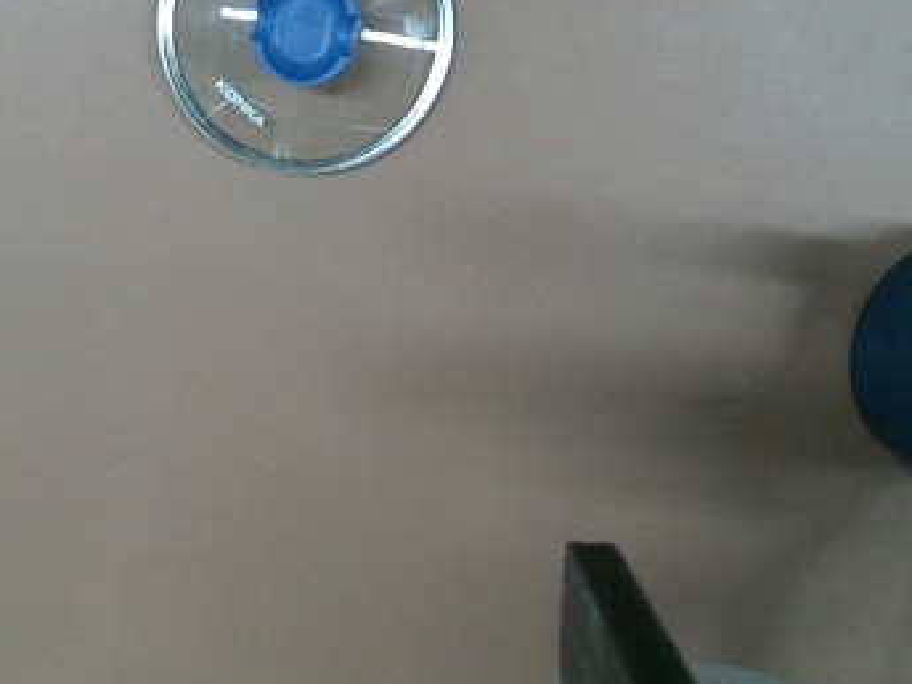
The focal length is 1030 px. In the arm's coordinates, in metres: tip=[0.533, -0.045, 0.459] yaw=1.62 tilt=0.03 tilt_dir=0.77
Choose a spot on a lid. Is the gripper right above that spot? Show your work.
Lid: pixel (303, 1)
Going straight down, the gripper lands at: (294, 230)
Error right in the picture ≈ 0.008 m
Error up in the picture ≈ 0.132 m
Picture right, in the arm's axes = (cos(yaw), sin(yaw)) = (cos(1.62), sin(1.62)) = (-0.049, 0.999)
Picture up, in the arm's axes = (-sin(yaw), cos(yaw)) = (-0.999, -0.049)
Move = error right × picture right + error up × picture up = 0.008 × (-0.049, 0.999) + 0.132 × (-0.999, -0.049) = (-0.132, 0.002) m
Goal = tip + move = (0.533, -0.045) + (-0.132, 0.002) = (0.401, -0.043) m
Distance to move = √((-0.132)² + 0.002²) = 0.132 m
Lined up (within 0.02 m)? 0.132 ≥ 0.02, so no
